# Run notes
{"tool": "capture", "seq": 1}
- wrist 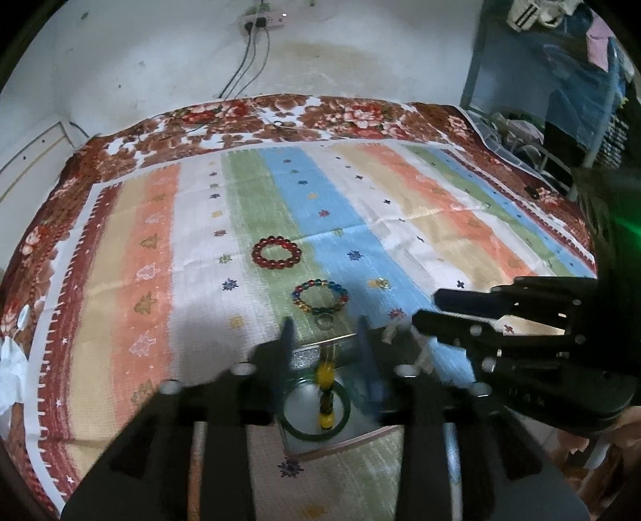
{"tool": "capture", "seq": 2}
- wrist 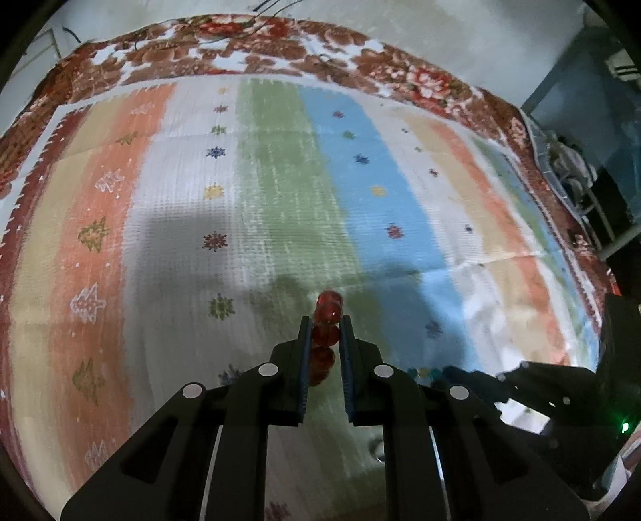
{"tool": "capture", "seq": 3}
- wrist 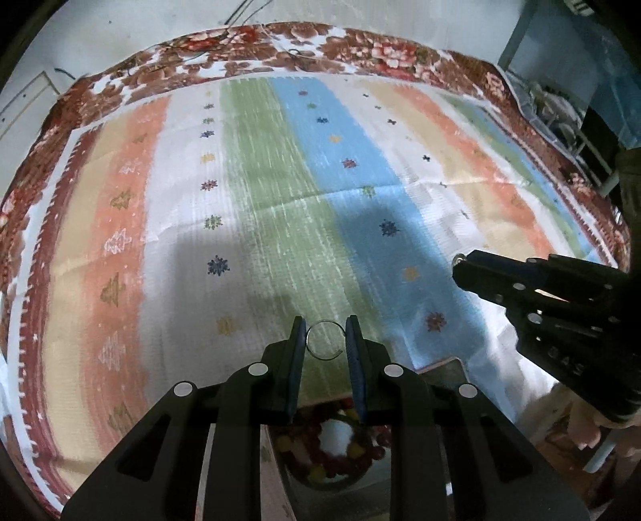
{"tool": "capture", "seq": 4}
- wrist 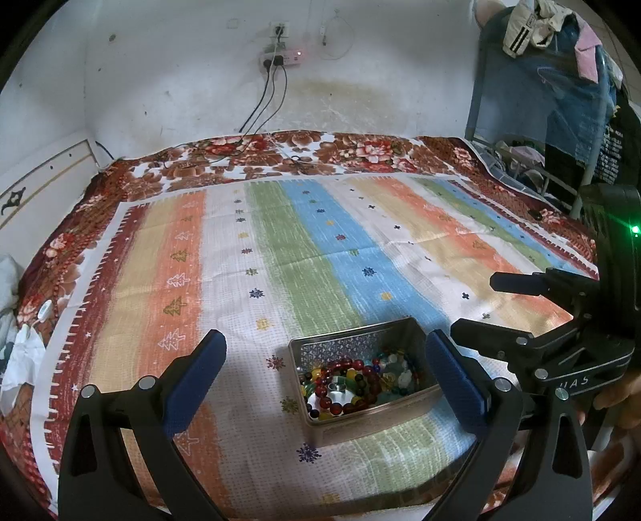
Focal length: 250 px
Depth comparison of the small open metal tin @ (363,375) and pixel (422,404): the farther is the small open metal tin @ (363,375).
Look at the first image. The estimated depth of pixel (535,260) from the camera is 42.7 cm.
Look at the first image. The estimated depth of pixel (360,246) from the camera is 39.6 cm.
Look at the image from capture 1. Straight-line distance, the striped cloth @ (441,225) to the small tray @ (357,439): 44.6 cm.
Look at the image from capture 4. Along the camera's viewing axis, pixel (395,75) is 95.7 cm out.
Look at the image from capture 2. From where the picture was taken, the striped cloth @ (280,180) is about 25.4 cm away.
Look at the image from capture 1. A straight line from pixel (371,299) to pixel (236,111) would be 91.0 cm long.
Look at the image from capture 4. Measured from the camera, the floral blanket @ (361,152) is 97.7 cm away.
